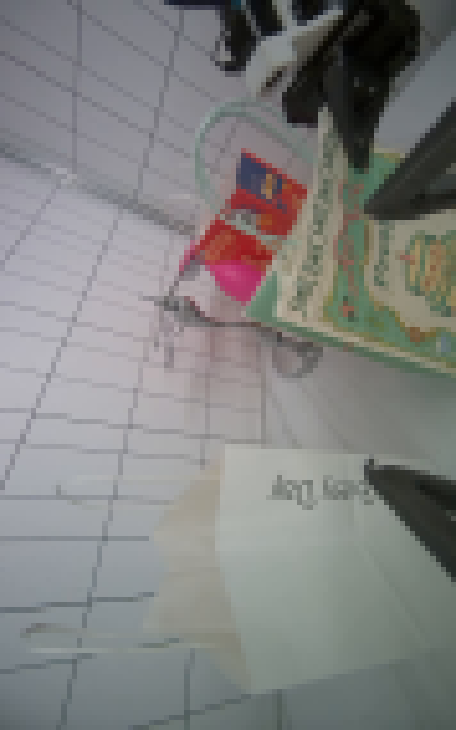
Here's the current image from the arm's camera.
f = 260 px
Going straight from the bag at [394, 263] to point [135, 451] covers 496 mm.
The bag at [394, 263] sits 221 mm from the camera.
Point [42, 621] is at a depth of 350 mm.
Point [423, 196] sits 73 mm from the camera.
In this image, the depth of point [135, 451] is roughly 502 mm.
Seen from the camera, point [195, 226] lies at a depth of 859 mm.
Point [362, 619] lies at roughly 162 mm from the camera.
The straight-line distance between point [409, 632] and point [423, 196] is 255 mm.
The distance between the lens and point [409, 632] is 168 mm.
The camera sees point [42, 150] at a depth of 686 mm.
